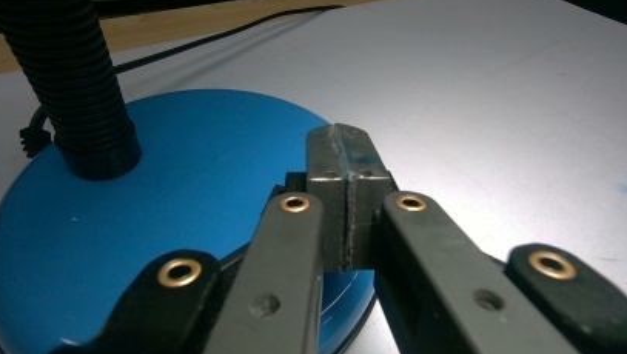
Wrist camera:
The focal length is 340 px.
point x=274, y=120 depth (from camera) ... 16 centimeters
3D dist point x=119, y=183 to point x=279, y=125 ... 7 centimeters
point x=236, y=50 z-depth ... 24 centimeters
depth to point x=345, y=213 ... 7 centimeters
